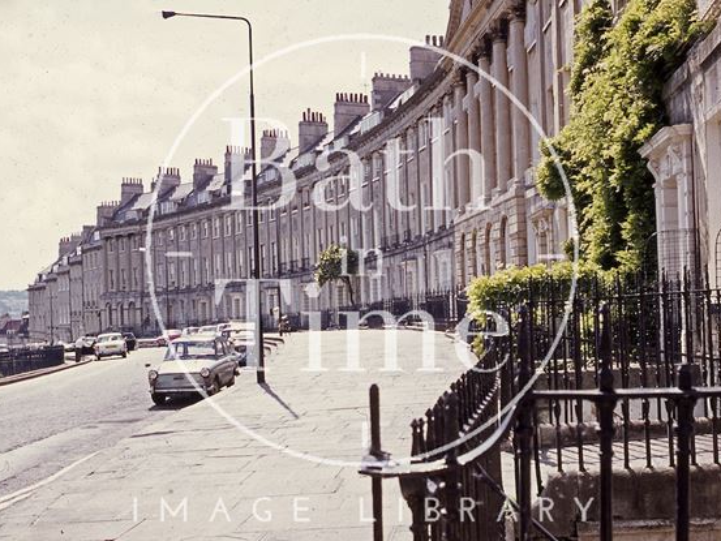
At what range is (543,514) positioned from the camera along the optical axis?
5933 millimetres

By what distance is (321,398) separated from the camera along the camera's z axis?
17360 mm

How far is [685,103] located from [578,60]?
8318 mm

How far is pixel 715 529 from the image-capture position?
585 centimetres

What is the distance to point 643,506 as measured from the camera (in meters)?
5.94

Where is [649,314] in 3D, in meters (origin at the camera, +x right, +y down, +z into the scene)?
(4.30, 0.66, 13.40)

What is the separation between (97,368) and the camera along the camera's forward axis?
137 ft

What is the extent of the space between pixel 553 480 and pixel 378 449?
2795mm

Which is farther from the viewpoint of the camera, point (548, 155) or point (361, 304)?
point (361, 304)

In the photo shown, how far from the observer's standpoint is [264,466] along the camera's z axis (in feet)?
33.7

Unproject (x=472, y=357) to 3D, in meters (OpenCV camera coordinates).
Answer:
(2.84, 2.21, 22.84)

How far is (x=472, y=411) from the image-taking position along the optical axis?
5.20 metres

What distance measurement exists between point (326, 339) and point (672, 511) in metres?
33.9

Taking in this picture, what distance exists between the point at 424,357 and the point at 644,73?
11.4 metres

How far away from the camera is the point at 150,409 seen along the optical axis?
21.0 m

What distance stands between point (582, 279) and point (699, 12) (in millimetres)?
5743

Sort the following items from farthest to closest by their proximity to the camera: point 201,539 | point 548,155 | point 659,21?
1. point 548,155
2. point 659,21
3. point 201,539

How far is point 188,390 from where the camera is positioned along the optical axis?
21.4m

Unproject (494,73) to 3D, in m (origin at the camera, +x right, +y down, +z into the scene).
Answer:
(5.70, -8.36, 38.34)

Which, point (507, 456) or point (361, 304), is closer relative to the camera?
point (507, 456)

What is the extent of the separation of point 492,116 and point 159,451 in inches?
1214

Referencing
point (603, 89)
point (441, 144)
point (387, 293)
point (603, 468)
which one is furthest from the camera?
point (387, 293)

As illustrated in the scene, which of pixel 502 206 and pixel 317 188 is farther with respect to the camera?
pixel 317 188
